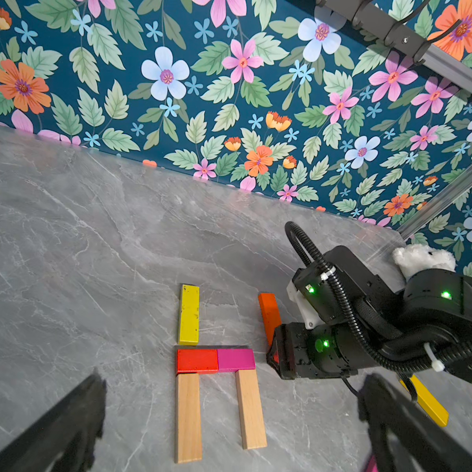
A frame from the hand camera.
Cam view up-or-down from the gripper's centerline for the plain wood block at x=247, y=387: down
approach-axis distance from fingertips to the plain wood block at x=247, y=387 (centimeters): 19
